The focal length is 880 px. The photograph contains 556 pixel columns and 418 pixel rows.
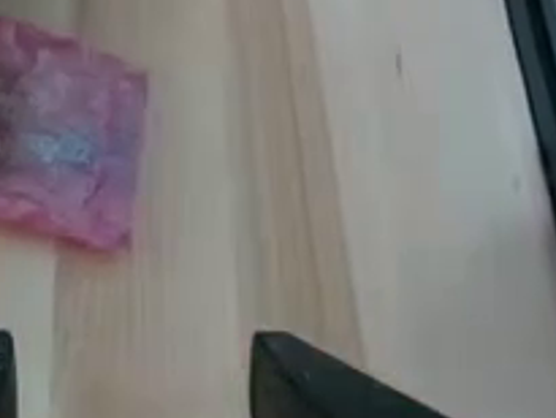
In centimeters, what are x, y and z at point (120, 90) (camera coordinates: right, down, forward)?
(-3.9, -2.9, 21.6)

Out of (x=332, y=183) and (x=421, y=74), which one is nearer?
(x=332, y=183)

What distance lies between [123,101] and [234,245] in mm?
44

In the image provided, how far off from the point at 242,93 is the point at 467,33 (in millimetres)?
86

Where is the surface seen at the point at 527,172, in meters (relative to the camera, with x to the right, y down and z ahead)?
(0.067, -0.010, 0.272)

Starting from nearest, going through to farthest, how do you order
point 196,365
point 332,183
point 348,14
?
point 196,365, point 332,183, point 348,14

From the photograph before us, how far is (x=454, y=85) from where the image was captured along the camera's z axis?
274 millimetres

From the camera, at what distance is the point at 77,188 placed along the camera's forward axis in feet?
0.653

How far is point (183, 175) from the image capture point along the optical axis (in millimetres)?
216

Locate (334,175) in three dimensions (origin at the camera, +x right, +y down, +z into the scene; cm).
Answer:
(1.3, -0.9, 23.8)

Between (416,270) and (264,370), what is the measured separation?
138 millimetres

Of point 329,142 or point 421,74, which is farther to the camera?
point 421,74

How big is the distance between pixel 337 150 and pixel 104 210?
7.1 cm

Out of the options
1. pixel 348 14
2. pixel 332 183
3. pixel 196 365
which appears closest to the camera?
pixel 196 365

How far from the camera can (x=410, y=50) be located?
0.895 ft

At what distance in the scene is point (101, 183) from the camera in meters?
0.203

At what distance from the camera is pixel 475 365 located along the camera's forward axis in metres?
0.233

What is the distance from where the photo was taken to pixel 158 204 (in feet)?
0.686

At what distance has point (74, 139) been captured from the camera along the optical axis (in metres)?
0.204

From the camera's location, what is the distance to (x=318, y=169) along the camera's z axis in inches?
9.32

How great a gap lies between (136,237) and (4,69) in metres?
0.052

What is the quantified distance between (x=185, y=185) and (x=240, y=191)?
0.014 m
